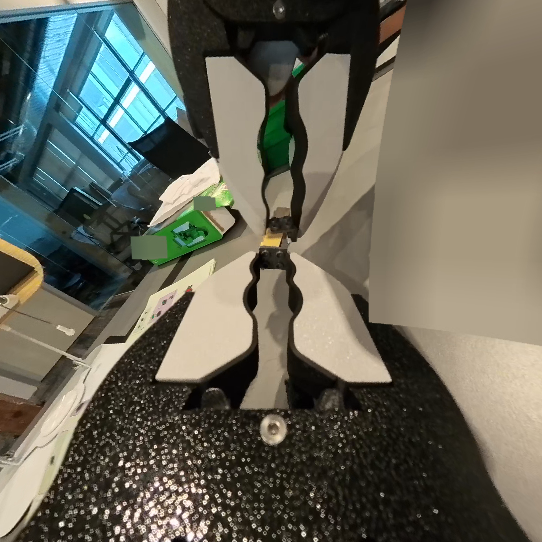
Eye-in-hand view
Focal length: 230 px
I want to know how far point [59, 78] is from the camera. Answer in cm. 362.2 cm
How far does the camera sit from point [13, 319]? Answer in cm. 265.8 cm
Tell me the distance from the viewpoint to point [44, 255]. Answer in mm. 3240 mm
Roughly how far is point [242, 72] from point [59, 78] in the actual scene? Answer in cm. 570.5 cm
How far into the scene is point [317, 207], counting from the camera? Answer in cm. 14.1 cm
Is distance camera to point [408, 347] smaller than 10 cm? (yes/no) Yes
